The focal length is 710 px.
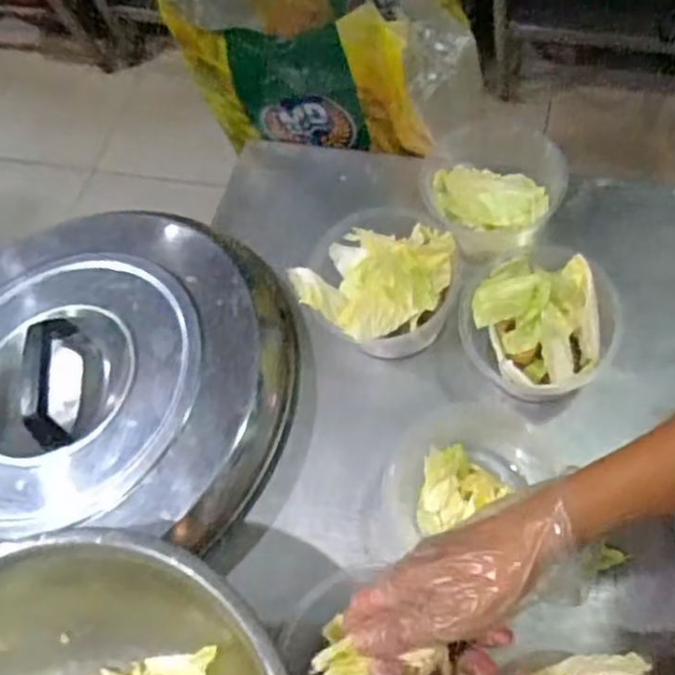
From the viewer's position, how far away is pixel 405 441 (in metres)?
0.691

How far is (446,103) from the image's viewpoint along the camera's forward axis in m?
0.728

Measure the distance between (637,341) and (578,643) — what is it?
28.4 centimetres

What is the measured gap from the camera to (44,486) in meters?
0.706

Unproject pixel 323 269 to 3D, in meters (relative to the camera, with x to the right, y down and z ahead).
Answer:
(-0.008, -0.069, 0.716)

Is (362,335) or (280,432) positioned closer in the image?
(362,335)

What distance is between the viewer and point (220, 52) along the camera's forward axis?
780mm

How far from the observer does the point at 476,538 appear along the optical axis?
16.86 inches

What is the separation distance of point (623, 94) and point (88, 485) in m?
1.518

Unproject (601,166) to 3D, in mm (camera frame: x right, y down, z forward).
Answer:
(691, -447, 1734)

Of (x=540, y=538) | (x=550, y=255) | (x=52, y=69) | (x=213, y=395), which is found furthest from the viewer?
(x=52, y=69)

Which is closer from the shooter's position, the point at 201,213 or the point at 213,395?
the point at 213,395

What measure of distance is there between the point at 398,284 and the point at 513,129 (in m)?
0.232

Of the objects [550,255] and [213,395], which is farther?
[213,395]

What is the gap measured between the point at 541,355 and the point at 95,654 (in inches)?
17.97

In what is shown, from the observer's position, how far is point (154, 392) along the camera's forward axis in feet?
2.344

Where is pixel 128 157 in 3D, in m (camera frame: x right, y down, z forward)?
(-0.500, -0.453, 1.873)

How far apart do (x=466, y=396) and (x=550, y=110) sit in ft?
3.970

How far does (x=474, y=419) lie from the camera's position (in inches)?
26.76

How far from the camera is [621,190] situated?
74.3cm

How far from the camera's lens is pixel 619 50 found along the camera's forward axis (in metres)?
1.557

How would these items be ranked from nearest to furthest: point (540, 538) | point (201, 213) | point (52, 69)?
point (540, 538) → point (201, 213) → point (52, 69)

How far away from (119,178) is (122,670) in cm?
146.3
